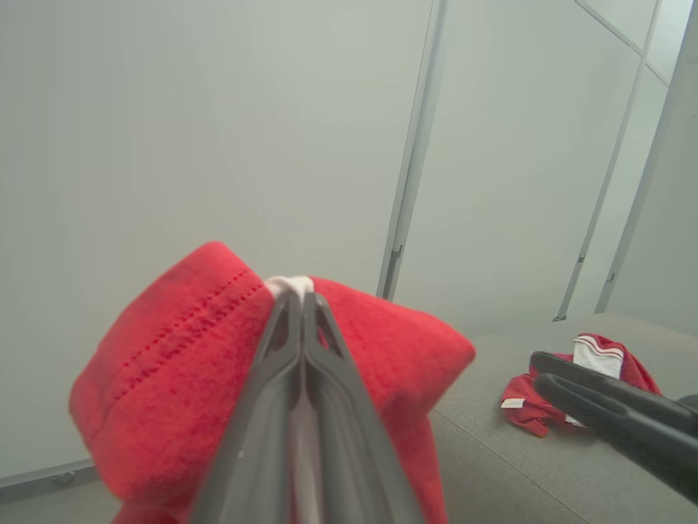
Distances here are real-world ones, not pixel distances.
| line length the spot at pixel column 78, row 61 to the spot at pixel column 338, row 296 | 0.595 m |
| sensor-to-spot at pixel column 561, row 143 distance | 1.232 m |
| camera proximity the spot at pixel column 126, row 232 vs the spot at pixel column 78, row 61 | the spot at pixel column 78, row 61 |
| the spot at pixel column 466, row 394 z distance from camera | 0.573 m |
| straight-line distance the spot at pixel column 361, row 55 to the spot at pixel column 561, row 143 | 0.832 m |
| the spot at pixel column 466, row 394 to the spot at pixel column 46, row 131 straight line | 0.740 m |
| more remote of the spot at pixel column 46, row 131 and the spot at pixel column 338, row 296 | the spot at pixel column 46, row 131 |
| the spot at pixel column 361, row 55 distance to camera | 0.732 m |
